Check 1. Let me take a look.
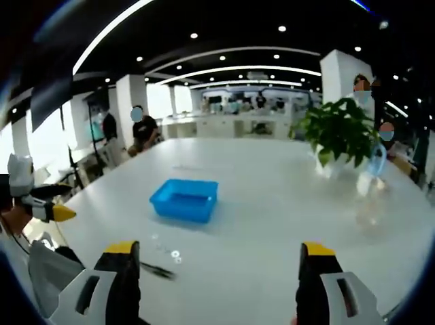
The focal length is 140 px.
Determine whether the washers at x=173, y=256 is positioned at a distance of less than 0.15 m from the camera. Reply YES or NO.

NO

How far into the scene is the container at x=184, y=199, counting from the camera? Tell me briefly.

Approximately 0.44 m.

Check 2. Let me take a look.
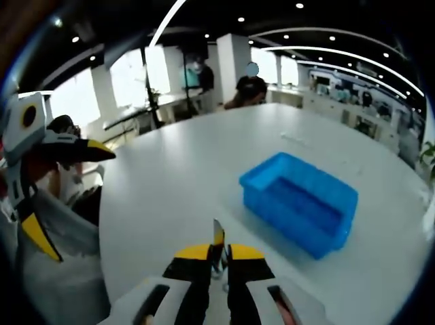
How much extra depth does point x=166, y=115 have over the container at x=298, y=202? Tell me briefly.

About 2.46 m.

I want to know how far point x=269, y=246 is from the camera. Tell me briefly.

Looks like 0.17 m.

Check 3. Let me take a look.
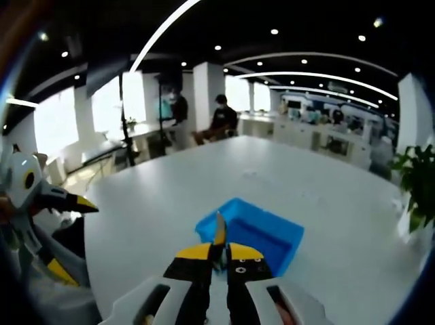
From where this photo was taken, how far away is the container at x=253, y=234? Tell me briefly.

The camera is 0.28 m from the container at x=253, y=234.

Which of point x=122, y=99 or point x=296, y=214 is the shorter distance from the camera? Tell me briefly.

Should be point x=296, y=214.

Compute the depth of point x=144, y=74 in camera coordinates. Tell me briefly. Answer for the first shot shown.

It's roughly 2.93 m from the lens.

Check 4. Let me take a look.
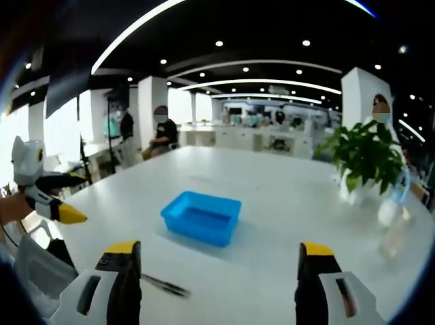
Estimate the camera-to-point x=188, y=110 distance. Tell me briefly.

That's 5.11 m.

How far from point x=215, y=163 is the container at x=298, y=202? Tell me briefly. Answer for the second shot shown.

That's roughly 0.20 m.

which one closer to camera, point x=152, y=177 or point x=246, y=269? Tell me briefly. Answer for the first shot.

Point x=246, y=269.

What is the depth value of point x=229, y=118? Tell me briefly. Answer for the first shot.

Depth: 2.51 m.

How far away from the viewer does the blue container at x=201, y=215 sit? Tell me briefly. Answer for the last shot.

Looks like 0.38 m.

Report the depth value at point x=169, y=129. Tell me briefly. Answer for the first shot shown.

Somewhere near 3.06 m.

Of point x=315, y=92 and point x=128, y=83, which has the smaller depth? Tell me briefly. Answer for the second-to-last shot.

Point x=128, y=83, by the look of it.

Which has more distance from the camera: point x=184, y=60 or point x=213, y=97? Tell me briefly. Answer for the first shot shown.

Point x=213, y=97, by depth.

